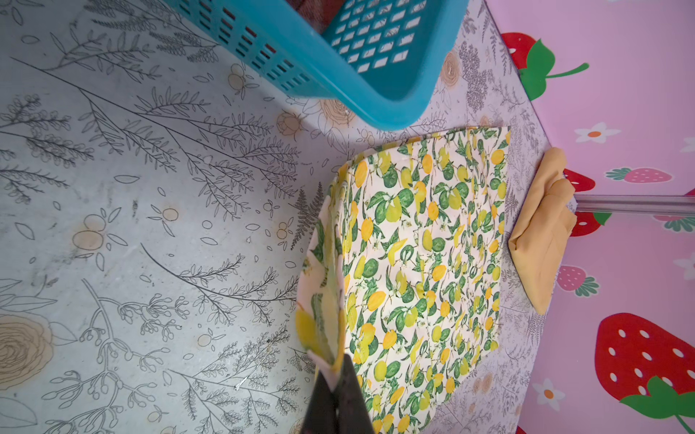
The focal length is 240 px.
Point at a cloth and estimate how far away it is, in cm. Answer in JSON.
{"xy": [546, 220], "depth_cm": 43.0}
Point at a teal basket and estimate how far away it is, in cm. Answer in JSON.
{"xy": [373, 62], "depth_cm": 15.4}
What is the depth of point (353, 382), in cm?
7.7
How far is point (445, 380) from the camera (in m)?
0.35
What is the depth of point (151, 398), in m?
0.17
